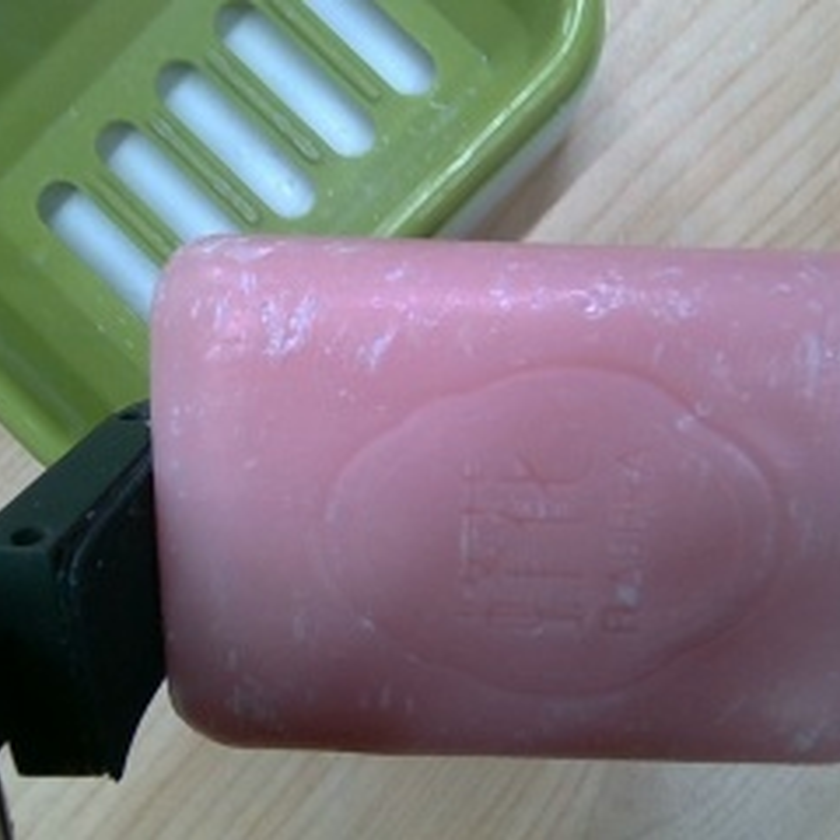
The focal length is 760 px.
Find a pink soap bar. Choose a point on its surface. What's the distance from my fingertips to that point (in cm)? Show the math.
Where the fingertips would meet: at (509, 470), depth ≈ 11.4 cm
Pink soap bar: at (551, 470), depth ≈ 6.8 cm
Forward = object depth - fingertip depth = 6.8 - 11.4 = -4.6 cm
Right of the fingertips ≈ 0.0 cm
Down from the fingertips ≈ -0.3 cm
Distance = √(forward² + right² + down²) = √((-4.6)² + 0.0² + (-0.3)²) = 4.6 cm
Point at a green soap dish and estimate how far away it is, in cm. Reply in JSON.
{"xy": [50, 134], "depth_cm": 14.9}
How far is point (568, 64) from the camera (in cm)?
12.6
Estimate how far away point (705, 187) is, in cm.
16.2
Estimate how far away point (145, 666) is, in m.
0.077
